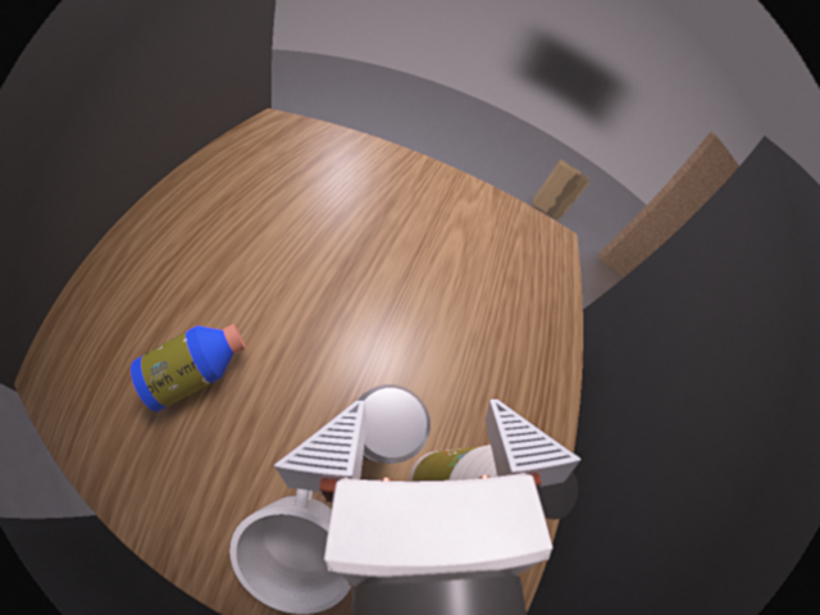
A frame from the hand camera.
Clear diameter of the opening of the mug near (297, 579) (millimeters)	86 mm
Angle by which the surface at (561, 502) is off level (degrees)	0°
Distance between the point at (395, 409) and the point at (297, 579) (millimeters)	209 mm
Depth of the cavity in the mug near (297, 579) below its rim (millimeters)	82 mm
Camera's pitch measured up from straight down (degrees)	33°
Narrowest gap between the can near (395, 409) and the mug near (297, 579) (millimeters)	35 mm
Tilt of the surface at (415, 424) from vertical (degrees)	90°
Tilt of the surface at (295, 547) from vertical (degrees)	90°
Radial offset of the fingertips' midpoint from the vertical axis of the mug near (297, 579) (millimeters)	139 mm
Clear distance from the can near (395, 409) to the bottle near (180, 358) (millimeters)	131 mm
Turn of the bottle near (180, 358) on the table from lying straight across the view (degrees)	36°
